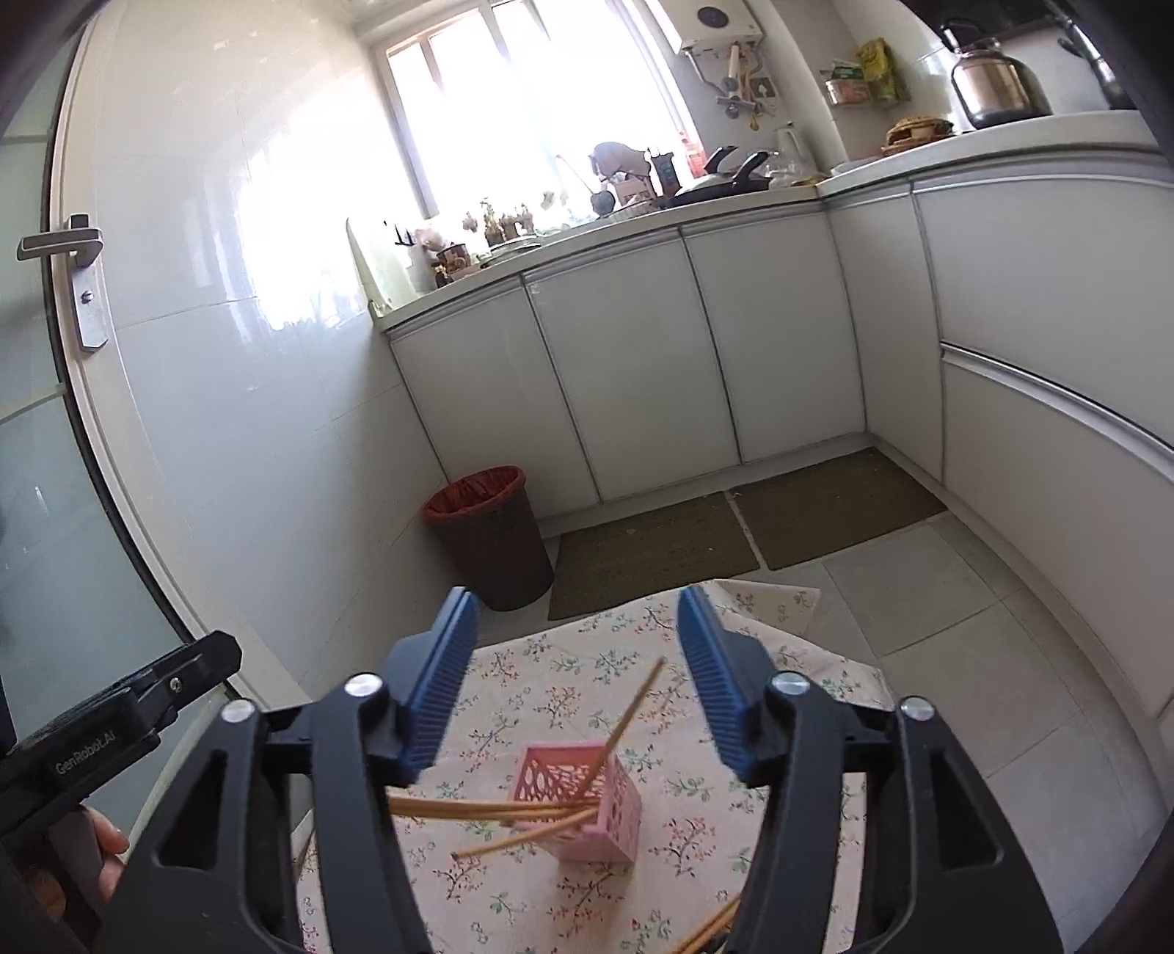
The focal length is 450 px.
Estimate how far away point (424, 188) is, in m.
1.474
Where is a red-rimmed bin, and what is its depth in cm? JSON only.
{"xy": [483, 518], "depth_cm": 98.3}
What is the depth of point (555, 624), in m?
1.004
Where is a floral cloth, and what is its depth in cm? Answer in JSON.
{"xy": [560, 684], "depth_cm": 48.0}
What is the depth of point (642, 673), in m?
0.459
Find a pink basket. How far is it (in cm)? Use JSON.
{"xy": [552, 770], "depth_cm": 31.2}
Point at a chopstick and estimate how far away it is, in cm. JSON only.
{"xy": [580, 816], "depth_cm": 24.6}
